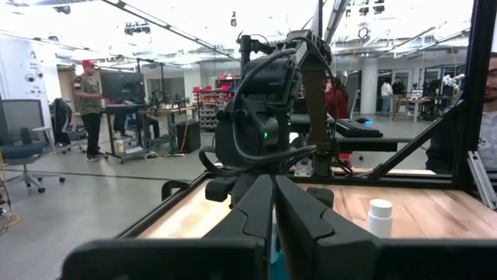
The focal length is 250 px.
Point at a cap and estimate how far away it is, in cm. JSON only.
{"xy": [380, 205], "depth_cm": 44.1}
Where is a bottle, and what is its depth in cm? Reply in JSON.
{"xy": [378, 225], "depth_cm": 44.1}
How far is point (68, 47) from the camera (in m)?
4.782
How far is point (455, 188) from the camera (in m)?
0.672
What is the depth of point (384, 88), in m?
4.360
